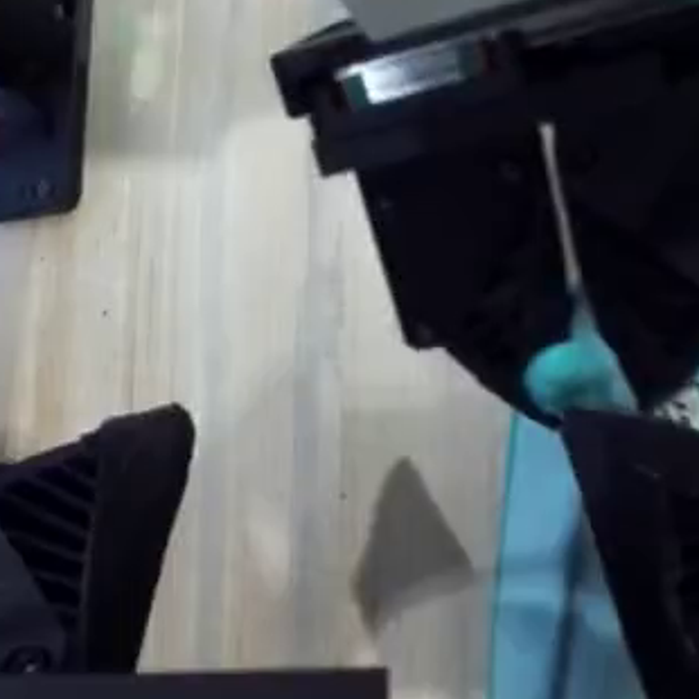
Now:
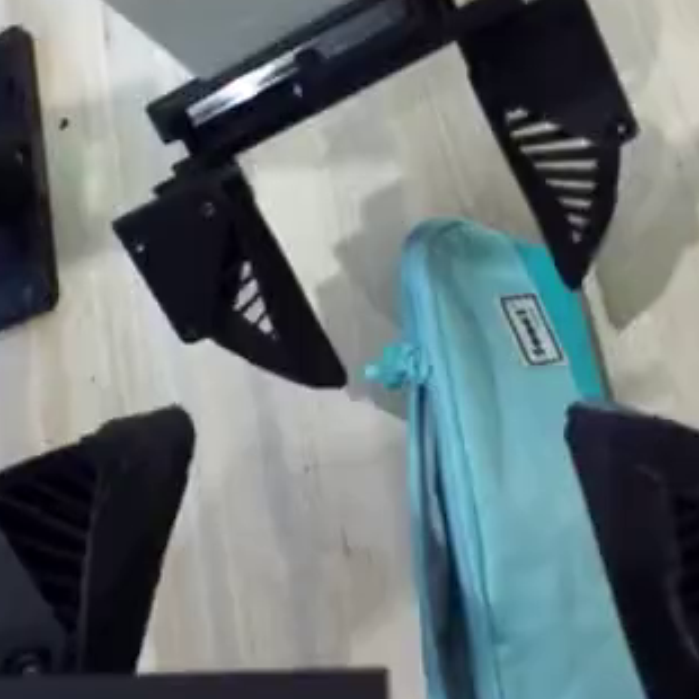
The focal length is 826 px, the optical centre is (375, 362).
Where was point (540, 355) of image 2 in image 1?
hidden
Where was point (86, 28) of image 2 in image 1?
out of view
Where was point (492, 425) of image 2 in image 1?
hidden
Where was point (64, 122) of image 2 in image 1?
out of view
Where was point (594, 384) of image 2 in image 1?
out of view
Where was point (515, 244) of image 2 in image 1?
hidden
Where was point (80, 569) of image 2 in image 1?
on the gripper
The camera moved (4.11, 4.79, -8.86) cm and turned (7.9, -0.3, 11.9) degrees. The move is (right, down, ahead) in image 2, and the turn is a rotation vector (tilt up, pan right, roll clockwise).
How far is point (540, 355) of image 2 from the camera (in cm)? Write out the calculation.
Match in image 1: hidden, so can't triangulate
Depth ≈ 32.2 cm
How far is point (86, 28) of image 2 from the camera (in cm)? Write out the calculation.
Match in image 1: out of view, so can't triangulate
Depth ≈ 53.6 cm
